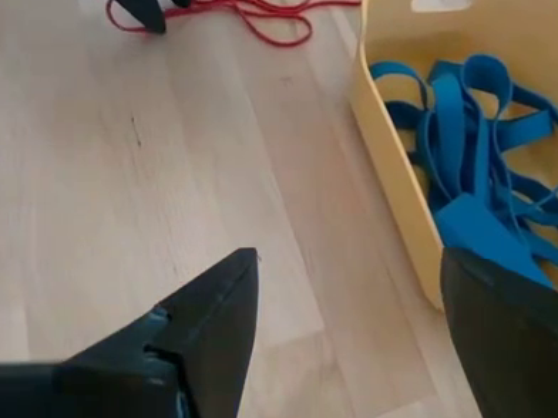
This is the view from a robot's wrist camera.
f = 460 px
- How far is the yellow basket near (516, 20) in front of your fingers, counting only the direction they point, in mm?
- about 231 mm
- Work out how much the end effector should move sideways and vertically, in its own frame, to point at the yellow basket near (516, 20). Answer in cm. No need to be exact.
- right: 13 cm, up: 6 cm
